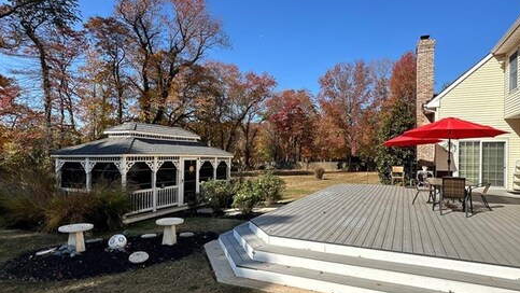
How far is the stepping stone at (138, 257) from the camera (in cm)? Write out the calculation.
Edges: (128, 258), (149, 256)
Physical size ≈ 39.4 cm
Size in the image = √((149 − 128)² + (258 − 256)²) = 21 px
Focal length ≈ 300 px
Depth = focal length × physical size ÷ size in the image = 300 × 39.4 ÷ 21 = 562.9 cm
